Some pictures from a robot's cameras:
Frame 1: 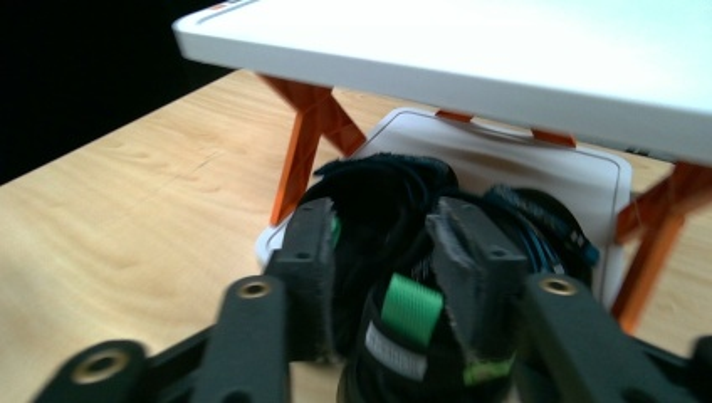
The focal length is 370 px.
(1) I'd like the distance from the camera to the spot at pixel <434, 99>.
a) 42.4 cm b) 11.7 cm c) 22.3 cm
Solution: b)
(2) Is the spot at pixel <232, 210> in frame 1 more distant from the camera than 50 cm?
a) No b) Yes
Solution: a)
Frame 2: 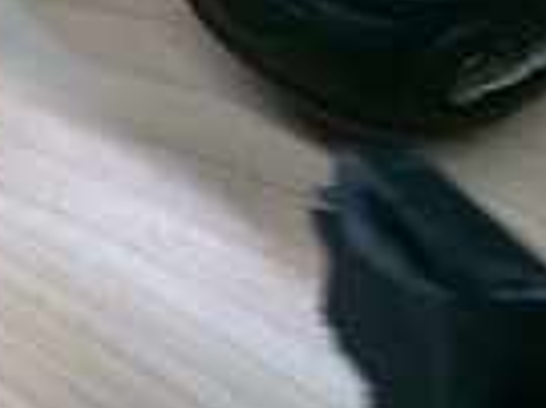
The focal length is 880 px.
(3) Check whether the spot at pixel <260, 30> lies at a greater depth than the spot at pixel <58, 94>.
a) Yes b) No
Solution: b)
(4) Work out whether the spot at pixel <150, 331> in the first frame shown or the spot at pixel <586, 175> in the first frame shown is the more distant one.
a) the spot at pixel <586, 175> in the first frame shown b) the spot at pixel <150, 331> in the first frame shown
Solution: a)
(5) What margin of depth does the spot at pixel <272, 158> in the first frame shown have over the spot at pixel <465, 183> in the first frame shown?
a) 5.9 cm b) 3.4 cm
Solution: a)
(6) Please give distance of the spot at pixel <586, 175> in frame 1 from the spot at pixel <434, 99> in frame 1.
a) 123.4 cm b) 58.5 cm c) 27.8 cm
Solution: c)
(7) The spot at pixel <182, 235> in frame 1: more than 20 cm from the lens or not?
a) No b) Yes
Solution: b)
